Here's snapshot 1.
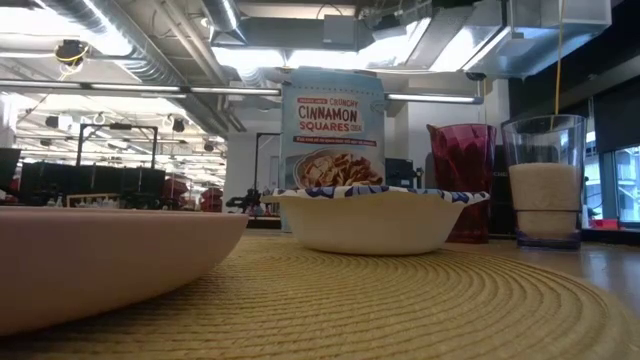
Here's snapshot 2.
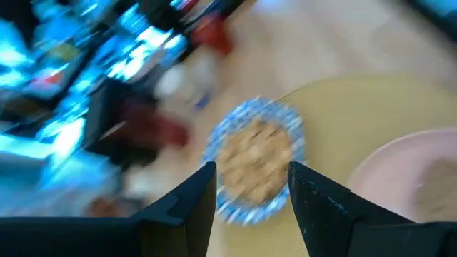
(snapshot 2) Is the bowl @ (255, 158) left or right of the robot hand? Right
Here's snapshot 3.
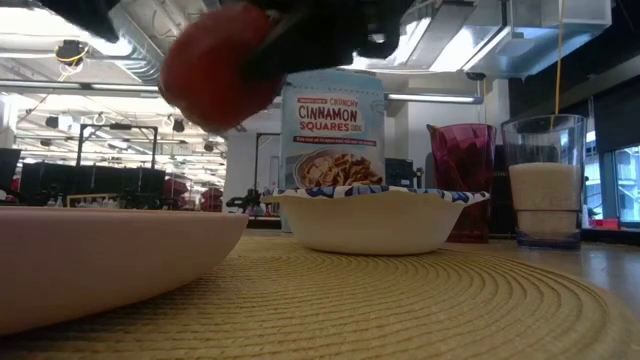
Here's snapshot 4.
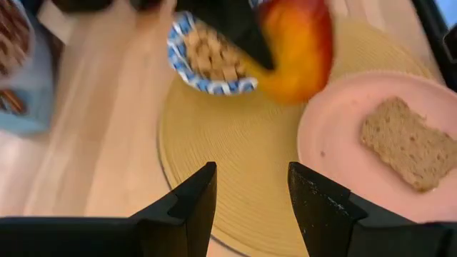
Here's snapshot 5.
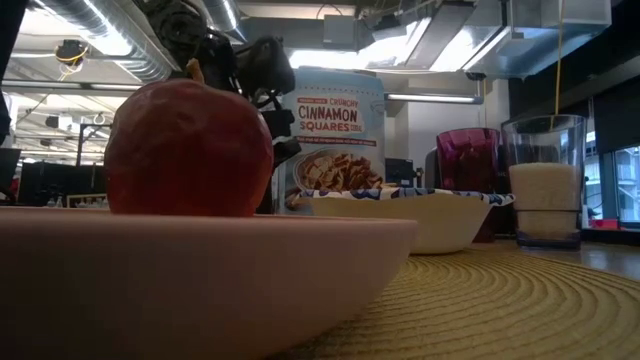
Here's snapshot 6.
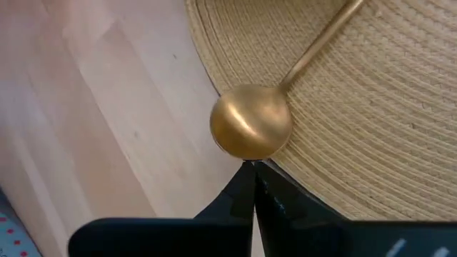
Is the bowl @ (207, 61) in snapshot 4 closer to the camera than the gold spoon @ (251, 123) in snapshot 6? No
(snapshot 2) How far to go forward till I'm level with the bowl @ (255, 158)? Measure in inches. 8.4 in
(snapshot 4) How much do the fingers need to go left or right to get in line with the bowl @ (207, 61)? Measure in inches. Left 1.8 in
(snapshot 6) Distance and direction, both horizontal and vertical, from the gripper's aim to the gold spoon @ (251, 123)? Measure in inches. Left 0.0 in, up 0.9 in
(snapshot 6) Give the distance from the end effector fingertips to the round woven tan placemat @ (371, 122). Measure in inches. 2.4 in
